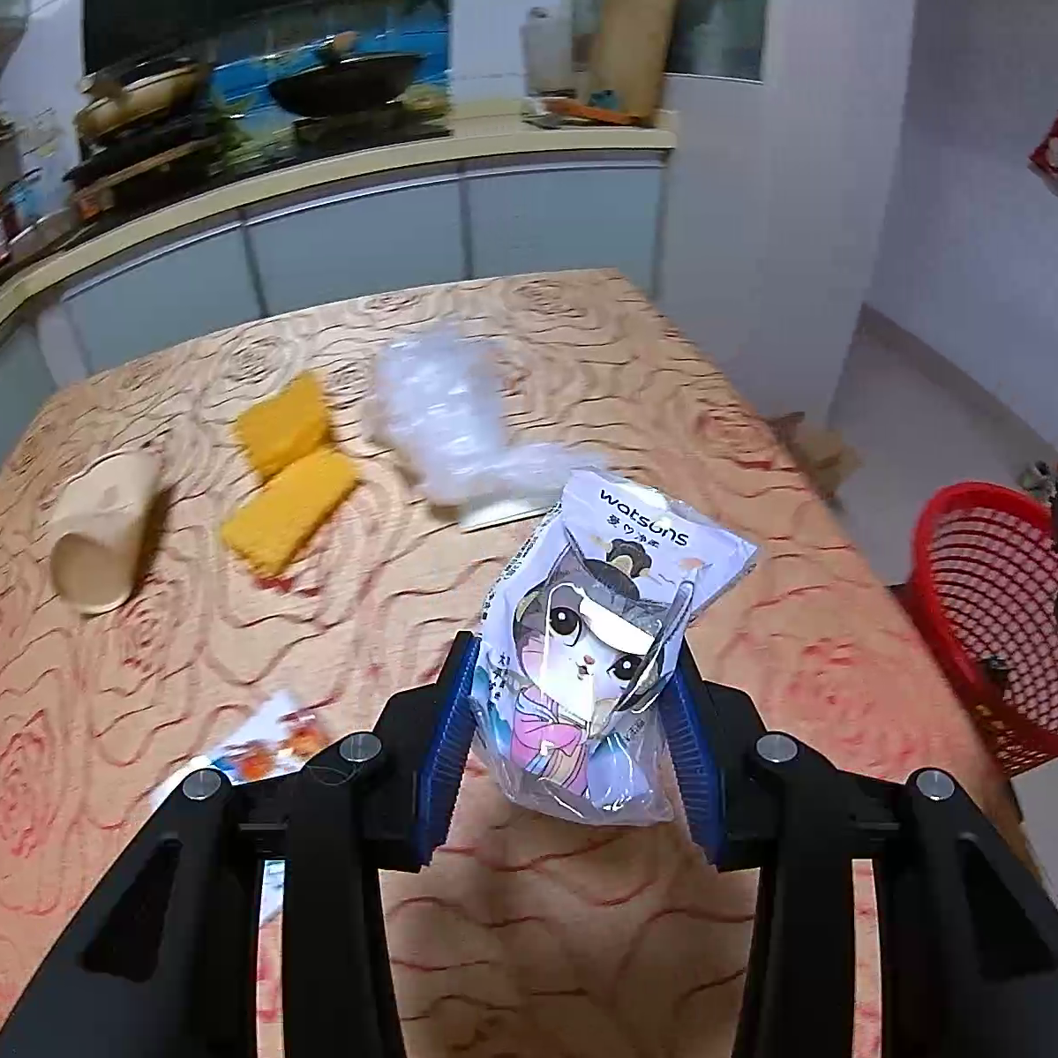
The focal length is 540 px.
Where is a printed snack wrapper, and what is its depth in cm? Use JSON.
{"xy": [590, 610], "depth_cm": 11.1}
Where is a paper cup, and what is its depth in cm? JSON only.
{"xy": [115, 502], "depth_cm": 22.3}
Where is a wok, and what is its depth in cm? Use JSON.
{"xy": [350, 84], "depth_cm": 66.4}
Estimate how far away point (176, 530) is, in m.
0.254
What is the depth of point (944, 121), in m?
1.221
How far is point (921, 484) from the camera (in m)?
1.303
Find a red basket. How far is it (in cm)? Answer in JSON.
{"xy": [987, 569], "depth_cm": 33.1}
